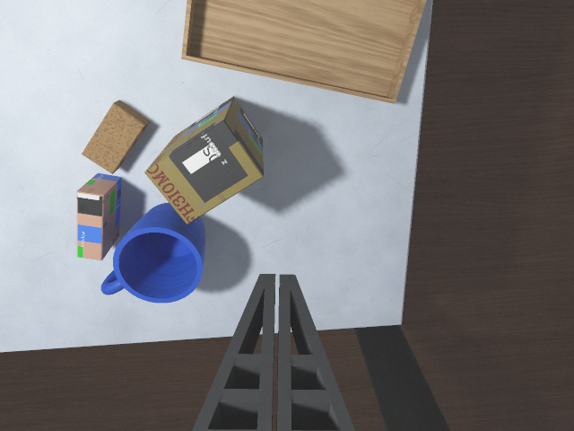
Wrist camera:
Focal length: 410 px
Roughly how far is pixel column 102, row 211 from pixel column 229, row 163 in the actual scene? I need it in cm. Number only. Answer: 13.3
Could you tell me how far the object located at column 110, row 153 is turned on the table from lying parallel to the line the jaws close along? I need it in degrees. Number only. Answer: 53
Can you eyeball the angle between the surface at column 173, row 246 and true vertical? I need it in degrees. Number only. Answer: 90
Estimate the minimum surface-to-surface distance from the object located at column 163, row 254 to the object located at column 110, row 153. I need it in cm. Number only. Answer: 4.3
